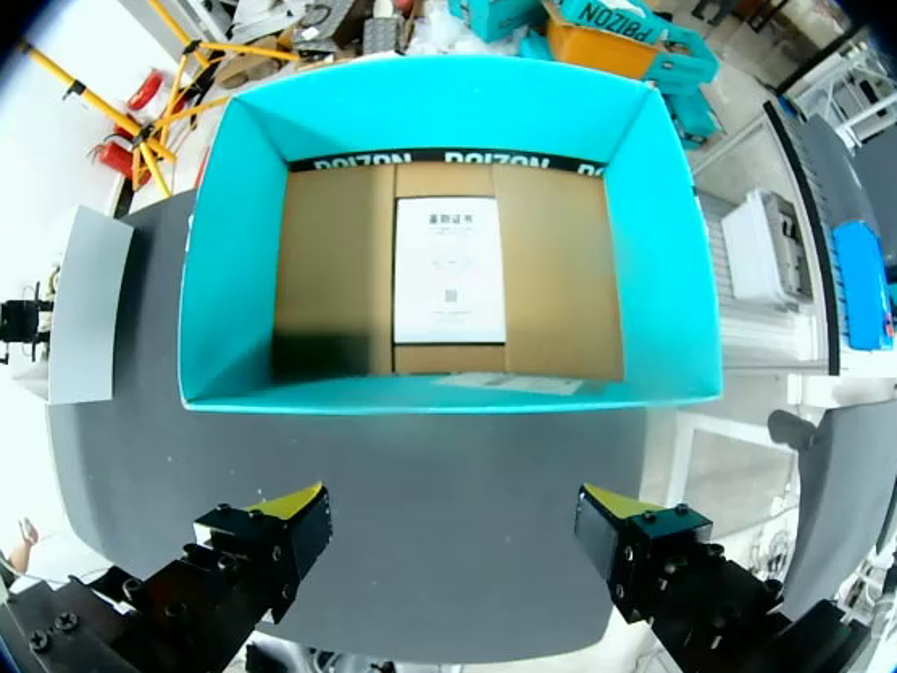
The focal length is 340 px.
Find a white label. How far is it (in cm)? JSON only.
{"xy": [447, 273], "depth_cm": 34.7}
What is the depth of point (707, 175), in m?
0.998
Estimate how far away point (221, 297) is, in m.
0.240
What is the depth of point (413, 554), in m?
0.352
